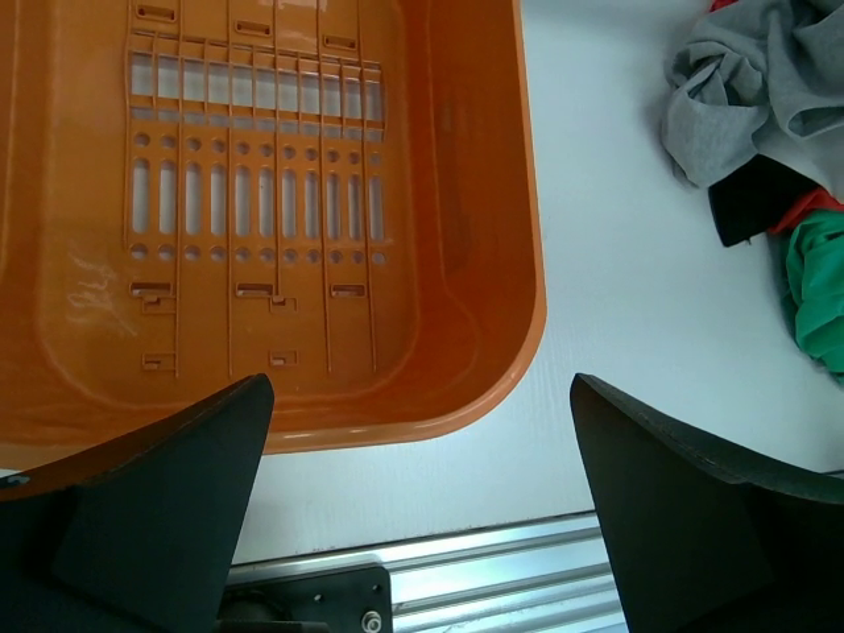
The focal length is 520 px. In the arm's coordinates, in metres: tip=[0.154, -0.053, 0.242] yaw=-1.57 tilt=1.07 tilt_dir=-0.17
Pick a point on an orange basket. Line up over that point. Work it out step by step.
Orange basket: pixel (282, 190)
Spot straight below the gripper: (326, 397)
Error right in the image ≈ -0.037 m
Error up in the image ≈ 0.146 m
Image right, in the arm's axes = (cos(yaw), sin(yaw)) = (cos(-1.57), sin(-1.57)) = (0.001, -1.000)
Image up, in the arm's axes = (-sin(yaw), cos(yaw)) = (1.000, 0.001)
Move = error right × image right + error up × image up = -0.037 × (0.001, -1.000) + 0.146 × (1.000, 0.001) = (0.146, 0.037) m
Goal = tip + move = (0.154, -0.053) + (0.146, 0.037) = (0.300, -0.016) m
Length of the move = √(0.146² + 0.037²) = 0.151 m
Already lined up (within 0.02 m)? 0.151 ≥ 0.02, so no
